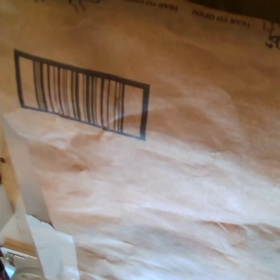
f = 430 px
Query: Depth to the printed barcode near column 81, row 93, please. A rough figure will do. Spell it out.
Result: twenty-two centimetres
